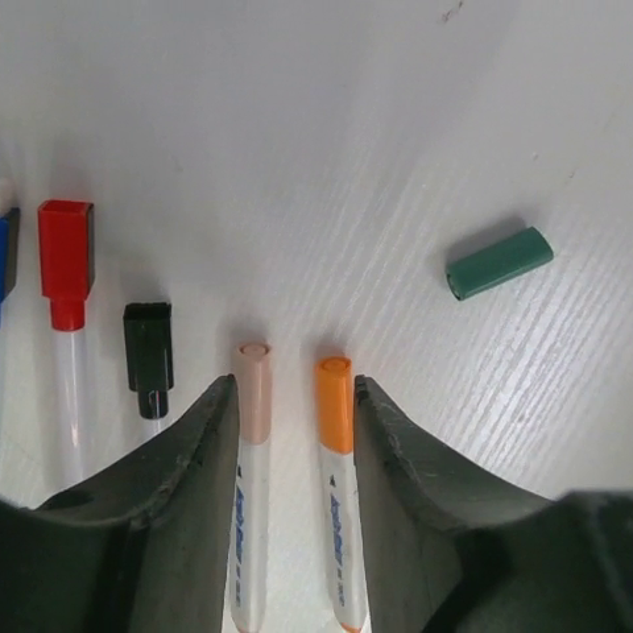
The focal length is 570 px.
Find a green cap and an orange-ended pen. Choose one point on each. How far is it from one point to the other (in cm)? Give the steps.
Green cap: at (518, 253), depth ≈ 17.2 cm
Orange-ended pen: at (332, 369), depth ≈ 17.8 cm
Difference in the image plane ≈ 6.7 cm
Depth difference = 17.8 - 17.2 = 0.6 cm
Total distance = sqrt(difference in the image plane^2 + depth difference^2) = sqrt(6.7^2 + 0.6^2) = 6.7 cm
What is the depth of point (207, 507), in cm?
9.3
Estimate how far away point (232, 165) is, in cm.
15.3
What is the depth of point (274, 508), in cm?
20.5
